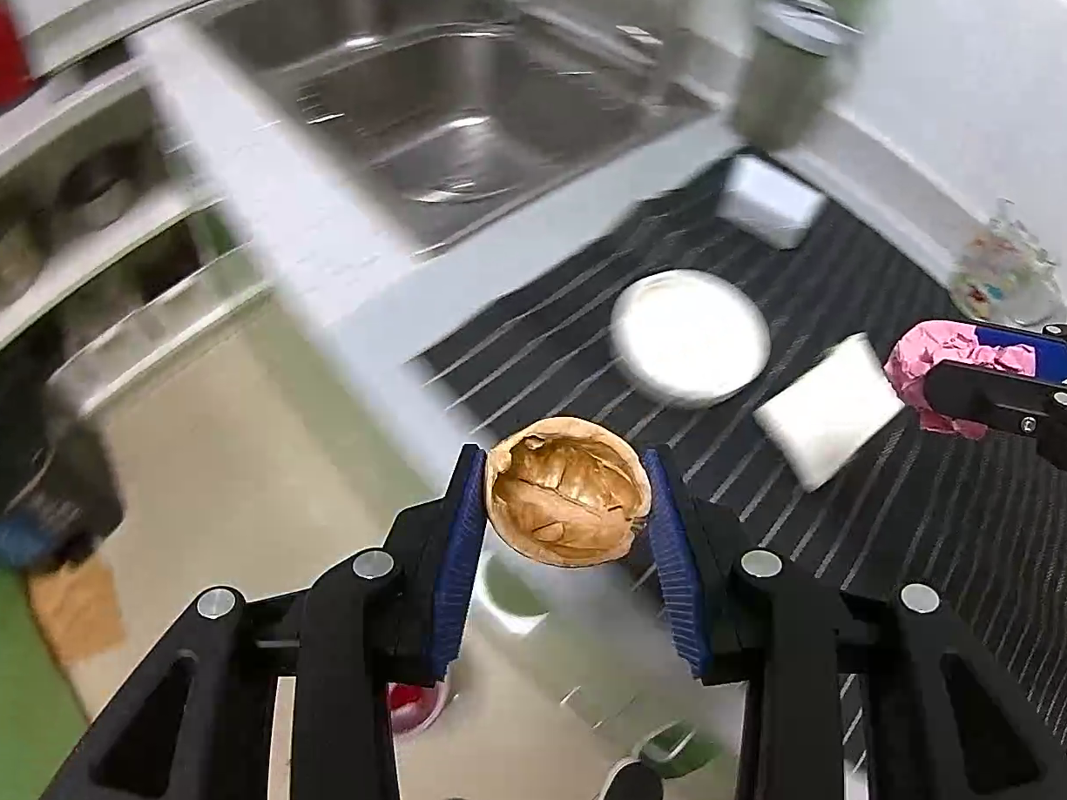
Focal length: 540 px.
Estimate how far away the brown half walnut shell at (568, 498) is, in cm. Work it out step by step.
Physical span ~ 3.4 cm
Edge pixels: (568, 417), (568, 568)
Apparent span = 568 - 417 = 151 px
Depth = focal length * physical span / apparent span = 540 * 3.4 / 151 = 12.2 cm
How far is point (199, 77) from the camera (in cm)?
49.0
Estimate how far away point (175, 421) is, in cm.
104.2
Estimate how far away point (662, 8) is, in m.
0.496
